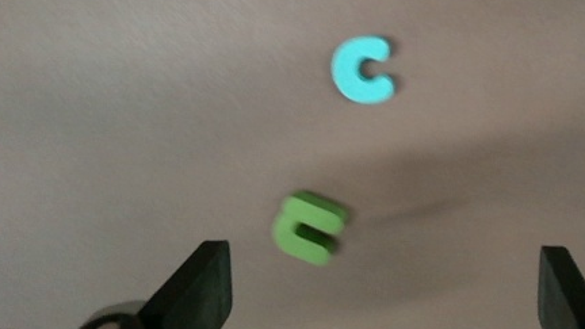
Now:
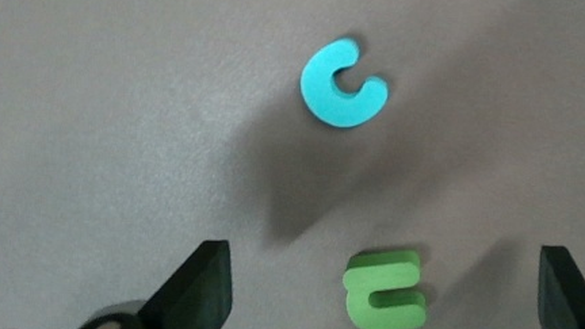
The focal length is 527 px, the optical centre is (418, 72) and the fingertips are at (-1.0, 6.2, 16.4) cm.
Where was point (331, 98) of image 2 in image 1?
[351, 75]
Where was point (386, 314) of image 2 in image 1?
[301, 244]
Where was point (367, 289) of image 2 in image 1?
[297, 219]
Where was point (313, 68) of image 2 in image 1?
[347, 49]
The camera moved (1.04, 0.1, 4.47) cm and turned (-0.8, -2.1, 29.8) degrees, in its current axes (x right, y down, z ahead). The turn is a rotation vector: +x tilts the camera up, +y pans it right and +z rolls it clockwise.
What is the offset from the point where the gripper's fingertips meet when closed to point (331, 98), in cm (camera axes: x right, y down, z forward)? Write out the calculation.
Same point in image 1: (351, 75)
Lens distortion: small
Without the rotation = (351, 75) rotated by (0.8, 2.1, -29.8) degrees = (378, 96)
Parallax in x = 378 - 331 = 47 px
Pixels from centre = 378 - 418 = -40 px
Depth = (focal length * move right - pixels from centre * move ahead) / parallax = (527 * 1.04 - (-40) * 4.47) / 47 = (548.08 - (-178.8)) / 47 = 726.88 / 47 = 15.5 cm
Right of the camera = (x - centre x) * depth / focal length = (331 - 418) * 15.5 / 527 = -2.6 cm
Down from the camera = (y - centre y) * depth / focal length = (98 - 72) * 15.5 / 527 = 0.8 cm
From the fingertips = (right, down, depth) - fingertips = (-2.6, 0.8, 15.5) - (-1.0, 6.2, 16.4) = (-1.6, -5.4, -0.9) cm
Would closing now pinch that exact spot? no
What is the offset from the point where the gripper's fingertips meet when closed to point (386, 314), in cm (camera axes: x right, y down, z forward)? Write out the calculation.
Same point in image 1: (301, 244)
Lens distortion: small
Without the rotation = (301, 244) rotated by (0.8, 2.1, -29.8) degrees = (419, 266)
Parallax in y = 266 - 314 = -48 px
Pixels from centre = 266 - 72 = 194 px
Depth = (focal length * move down - pixels from centre * move ahead) / parallax = (527 * 0.1 - 194 * 4.47) / (-48) = (52.7 - 867.18) / (-48) = -814.48 / (-48) = 17.0 cm
Right of the camera = (x - centre x) * depth / focal length = (386 - 418) * 17.0 / 527 = -1.0 cm
Down from the camera = (y - centre y) * depth / focal length = (314 - 72) * 17.0 / 527 = 7.8 cm
From the fingertips = (right, down, depth) - fingertips = (-1.0, 7.8, 17.0) - (-1.0, 6.2, 16.4) = (0.0, 1.6, 0.6) cm
Would closing now pinch that exact spot? maybe
